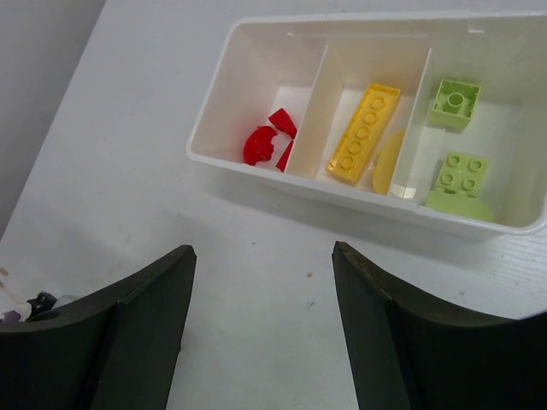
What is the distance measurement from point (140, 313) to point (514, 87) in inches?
12.23

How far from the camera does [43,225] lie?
51.8 centimetres

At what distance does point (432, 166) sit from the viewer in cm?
29.3

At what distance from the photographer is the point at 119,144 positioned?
48.5 cm

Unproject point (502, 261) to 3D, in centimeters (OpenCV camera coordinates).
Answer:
(17.7, 4.2, 25.9)

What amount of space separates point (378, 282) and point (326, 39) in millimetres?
253

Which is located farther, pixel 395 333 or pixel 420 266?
pixel 420 266

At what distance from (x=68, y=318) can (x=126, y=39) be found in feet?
1.93

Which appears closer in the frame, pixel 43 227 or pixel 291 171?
pixel 291 171

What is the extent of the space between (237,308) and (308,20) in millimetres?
275

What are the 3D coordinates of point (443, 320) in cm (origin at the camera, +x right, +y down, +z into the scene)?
(3.2, 2.2, 6.4)

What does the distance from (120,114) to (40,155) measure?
0.613 feet

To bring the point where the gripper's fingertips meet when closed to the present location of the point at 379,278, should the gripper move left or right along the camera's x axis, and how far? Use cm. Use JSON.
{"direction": "right", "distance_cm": 3.6}

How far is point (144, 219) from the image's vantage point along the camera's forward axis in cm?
43.0

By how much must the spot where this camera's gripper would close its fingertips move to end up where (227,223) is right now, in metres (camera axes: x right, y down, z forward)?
(-0.047, -0.002, 0.226)

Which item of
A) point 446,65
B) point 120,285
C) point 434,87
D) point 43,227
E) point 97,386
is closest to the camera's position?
point 97,386

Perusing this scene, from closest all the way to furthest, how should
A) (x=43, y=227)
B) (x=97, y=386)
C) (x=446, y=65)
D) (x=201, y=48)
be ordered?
1. (x=97, y=386)
2. (x=446, y=65)
3. (x=201, y=48)
4. (x=43, y=227)

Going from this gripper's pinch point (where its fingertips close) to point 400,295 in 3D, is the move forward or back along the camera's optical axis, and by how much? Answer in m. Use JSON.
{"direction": "back", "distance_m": 0.063}

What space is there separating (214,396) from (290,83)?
0.34 meters

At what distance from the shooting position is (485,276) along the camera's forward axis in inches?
10.31

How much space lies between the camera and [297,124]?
1.186ft

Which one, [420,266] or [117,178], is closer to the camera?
[420,266]

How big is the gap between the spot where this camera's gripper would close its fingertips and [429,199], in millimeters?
167

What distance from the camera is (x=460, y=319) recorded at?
0.07 meters

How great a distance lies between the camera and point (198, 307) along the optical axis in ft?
1.20

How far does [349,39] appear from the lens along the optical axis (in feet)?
0.91

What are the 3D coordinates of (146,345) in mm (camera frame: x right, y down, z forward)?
(-36, 39, 95)
